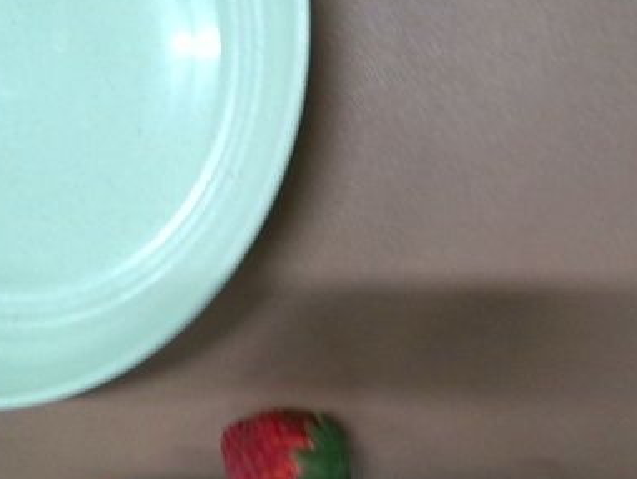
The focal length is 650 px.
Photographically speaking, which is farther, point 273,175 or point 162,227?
point 162,227

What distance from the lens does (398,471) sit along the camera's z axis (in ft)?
0.599

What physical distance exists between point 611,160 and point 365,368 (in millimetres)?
87

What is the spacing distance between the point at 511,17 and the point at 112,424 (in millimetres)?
164

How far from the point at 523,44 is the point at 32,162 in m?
0.141

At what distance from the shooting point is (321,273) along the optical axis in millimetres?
181

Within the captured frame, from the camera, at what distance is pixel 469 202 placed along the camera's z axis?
17.2cm

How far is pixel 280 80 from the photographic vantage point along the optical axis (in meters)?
0.157

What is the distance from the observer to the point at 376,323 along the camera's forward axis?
0.590 ft

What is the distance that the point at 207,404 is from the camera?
192 millimetres

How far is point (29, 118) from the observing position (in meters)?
0.190

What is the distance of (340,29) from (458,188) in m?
0.053

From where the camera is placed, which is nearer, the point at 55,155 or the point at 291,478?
the point at 291,478

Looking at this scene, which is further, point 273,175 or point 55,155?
point 55,155

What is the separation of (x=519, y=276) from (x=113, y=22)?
13.1cm

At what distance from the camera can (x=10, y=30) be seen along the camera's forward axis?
0.620ft

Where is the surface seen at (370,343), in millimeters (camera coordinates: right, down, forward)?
(15, 29, 181)

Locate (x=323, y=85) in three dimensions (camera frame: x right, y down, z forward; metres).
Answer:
(0.002, -0.041, 0.176)

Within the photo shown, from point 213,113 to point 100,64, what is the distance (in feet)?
0.119

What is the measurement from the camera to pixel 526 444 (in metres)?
0.175

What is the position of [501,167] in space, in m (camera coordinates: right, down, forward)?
(0.049, -0.019, 0.169)
